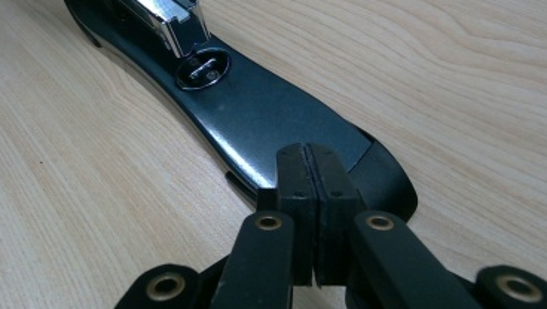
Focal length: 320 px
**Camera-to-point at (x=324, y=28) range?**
0.180 m

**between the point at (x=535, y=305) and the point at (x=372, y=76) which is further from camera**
the point at (x=372, y=76)

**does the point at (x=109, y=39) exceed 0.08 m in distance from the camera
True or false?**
true

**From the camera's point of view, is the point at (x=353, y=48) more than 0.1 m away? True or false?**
true

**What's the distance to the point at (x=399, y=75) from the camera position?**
0.156 m

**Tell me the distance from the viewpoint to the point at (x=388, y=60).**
0.162 m

